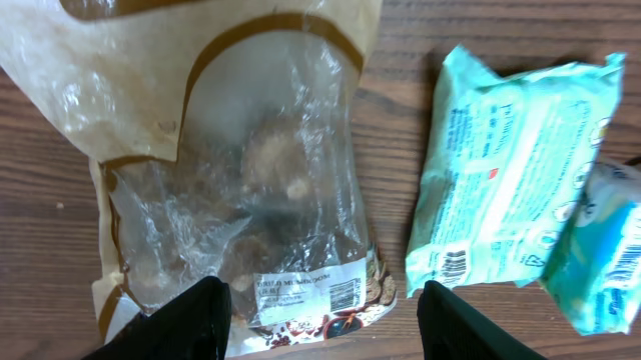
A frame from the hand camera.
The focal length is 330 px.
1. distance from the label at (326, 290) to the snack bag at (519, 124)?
Looks like 0.103 m.
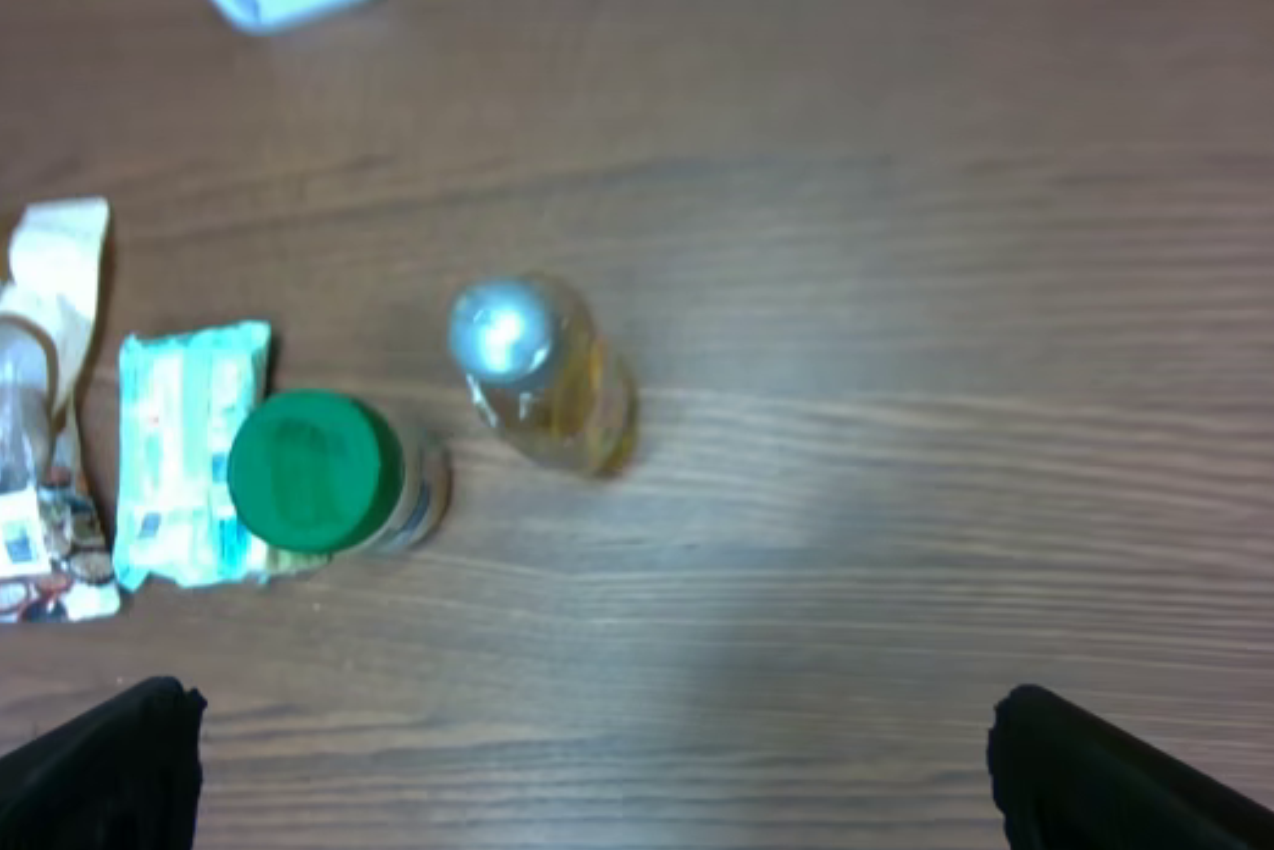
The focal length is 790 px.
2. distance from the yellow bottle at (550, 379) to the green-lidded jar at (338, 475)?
Looks like 0.115 m.
